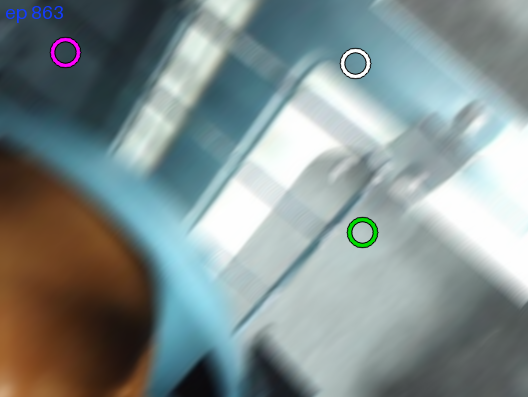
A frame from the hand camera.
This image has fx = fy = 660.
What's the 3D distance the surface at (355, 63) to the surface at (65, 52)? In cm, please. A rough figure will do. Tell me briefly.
11 centimeters or so.

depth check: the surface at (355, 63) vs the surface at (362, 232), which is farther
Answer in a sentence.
It's the surface at (362, 232).

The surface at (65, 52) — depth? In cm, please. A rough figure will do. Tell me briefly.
22 centimeters from the camera.

